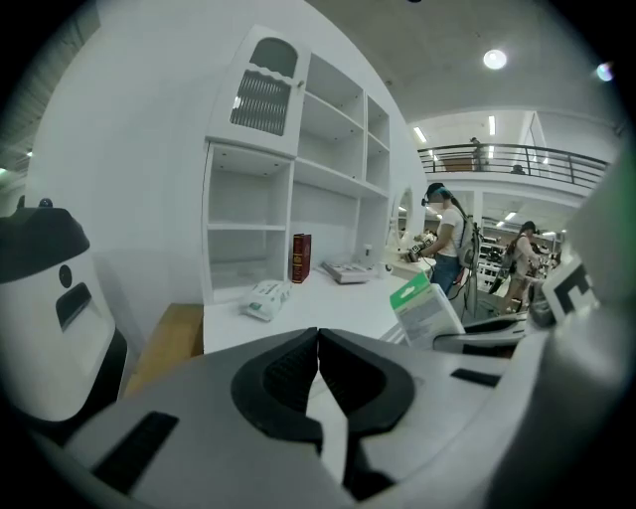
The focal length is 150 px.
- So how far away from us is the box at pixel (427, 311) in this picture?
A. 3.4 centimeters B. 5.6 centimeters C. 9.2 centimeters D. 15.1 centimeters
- D. 15.1 centimeters
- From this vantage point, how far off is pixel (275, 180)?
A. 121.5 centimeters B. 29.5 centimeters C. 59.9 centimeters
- C. 59.9 centimeters
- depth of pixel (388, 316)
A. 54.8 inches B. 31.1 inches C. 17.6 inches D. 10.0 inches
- C. 17.6 inches
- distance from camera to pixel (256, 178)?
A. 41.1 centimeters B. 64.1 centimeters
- B. 64.1 centimeters
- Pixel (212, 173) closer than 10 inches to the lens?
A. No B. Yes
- A. No
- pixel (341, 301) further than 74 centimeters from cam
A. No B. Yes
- A. No
